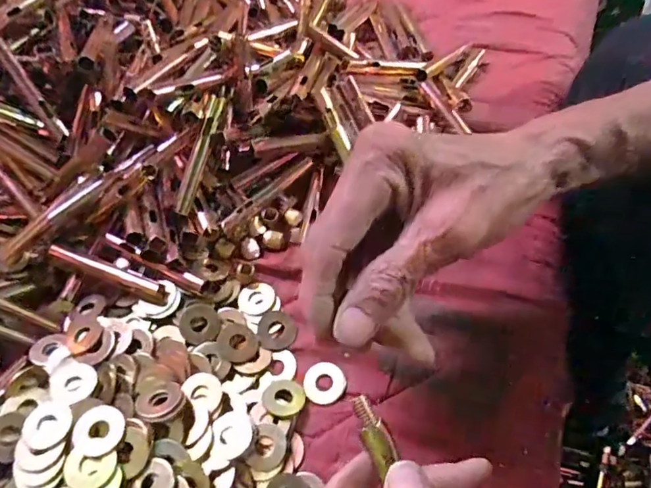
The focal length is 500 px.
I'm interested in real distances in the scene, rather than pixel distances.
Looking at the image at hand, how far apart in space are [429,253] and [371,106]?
0.642ft

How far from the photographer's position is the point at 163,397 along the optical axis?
0.28 metres

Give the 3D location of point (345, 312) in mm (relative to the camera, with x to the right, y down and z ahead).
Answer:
(9, 30, 220)

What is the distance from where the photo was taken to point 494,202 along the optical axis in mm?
216

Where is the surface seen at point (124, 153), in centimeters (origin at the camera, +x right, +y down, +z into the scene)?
(-14.3, -6.4, 35.8)

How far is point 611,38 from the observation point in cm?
37.8

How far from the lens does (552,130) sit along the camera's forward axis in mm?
239

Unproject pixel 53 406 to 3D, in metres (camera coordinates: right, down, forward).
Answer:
(-0.148, 0.088, 0.274)

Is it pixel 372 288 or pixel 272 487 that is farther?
pixel 272 487

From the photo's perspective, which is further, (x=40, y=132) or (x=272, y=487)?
(x=40, y=132)

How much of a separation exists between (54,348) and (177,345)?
8.1cm

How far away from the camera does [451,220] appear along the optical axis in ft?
0.68

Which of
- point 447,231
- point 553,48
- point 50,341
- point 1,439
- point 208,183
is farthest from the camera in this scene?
point 553,48

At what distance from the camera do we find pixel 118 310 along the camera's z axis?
327 mm

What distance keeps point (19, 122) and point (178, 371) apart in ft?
0.70

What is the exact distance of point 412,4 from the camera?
1.581 feet

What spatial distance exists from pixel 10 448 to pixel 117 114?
21.6 cm

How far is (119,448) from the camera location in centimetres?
25.4

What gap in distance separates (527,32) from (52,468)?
0.48m

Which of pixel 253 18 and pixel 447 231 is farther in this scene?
pixel 253 18

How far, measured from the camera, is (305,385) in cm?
29.7

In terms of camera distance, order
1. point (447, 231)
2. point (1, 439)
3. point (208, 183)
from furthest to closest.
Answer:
point (208, 183), point (1, 439), point (447, 231)

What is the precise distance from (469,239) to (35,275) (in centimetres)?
29.0
